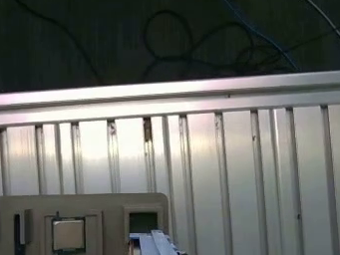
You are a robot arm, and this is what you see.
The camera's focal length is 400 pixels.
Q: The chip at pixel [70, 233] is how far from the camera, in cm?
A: 41.7 cm
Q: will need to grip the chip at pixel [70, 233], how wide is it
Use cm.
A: 3.2 cm
